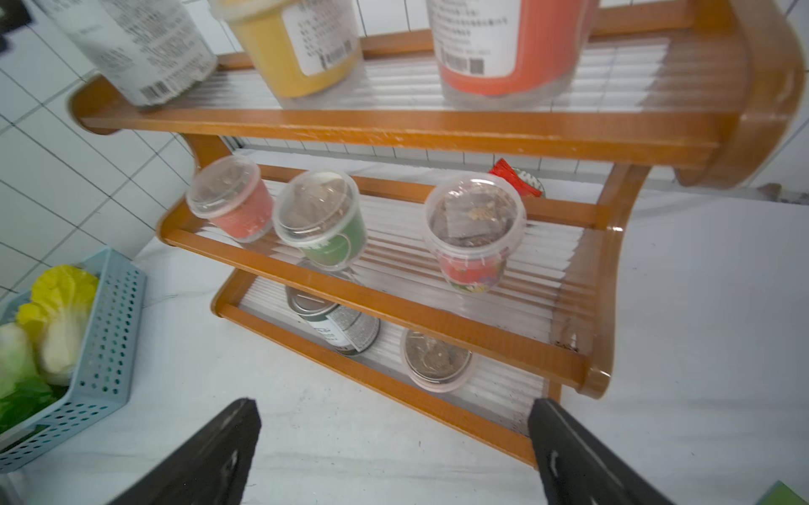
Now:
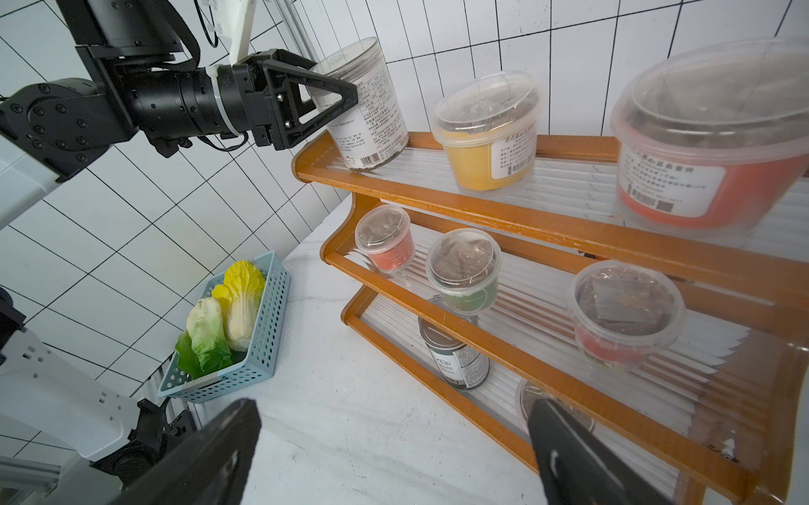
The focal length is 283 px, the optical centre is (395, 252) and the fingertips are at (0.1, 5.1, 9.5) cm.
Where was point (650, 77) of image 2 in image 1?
out of view
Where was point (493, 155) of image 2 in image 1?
[290, 33]
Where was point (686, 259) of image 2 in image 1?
[503, 128]
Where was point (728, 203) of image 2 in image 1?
[534, 46]
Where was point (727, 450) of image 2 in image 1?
[573, 343]
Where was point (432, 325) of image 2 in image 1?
[299, 291]
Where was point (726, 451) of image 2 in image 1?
[572, 345]
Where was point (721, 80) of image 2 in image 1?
out of view
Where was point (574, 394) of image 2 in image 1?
[440, 327]
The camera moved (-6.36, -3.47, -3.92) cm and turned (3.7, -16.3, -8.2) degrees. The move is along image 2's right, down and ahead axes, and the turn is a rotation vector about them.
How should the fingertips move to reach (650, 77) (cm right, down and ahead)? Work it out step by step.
Same point in image 1: out of view, so can't triangulate
Estimated depth ≈ 14.5 cm
Right of the camera ≈ 13.1 cm
Down from the camera ≈ -8.4 cm
From the fingertips = (right, down, depth) - fingertips = (13.1, -8.4, 14.5) - (0.1, 5.1, 9.5) = (13.0, -13.5, 5.0) cm
Between the fingers? no
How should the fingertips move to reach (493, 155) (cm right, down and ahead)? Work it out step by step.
Same point in image 1: (290, 33)
Lens distortion: small
With the camera's turn undone = (290, 33) rotated by (-3.7, 16.3, 8.2) degrees = (405, 64)
Disparity in y = 64 - 155 = -91 px
Pixels from centre = 64 - 252 = -188 px
Depth = (focal length · move down - pixels from centre · move ahead) / disparity = (283 · (-3.47) - (-188) · (-3.92)) / (-91) = (-982.01 - 736.96) / (-91) = -1718.97 / (-91) = 18.9 cm
Right of the camera ≈ 6.6 cm
Down from the camera ≈ -6.1 cm
From the fingertips = (right, down, depth) - fingertips = (6.6, -6.1, 18.9) - (0.1, 5.1, 9.5) = (6.5, -11.2, 9.4) cm
Between the fingers? no
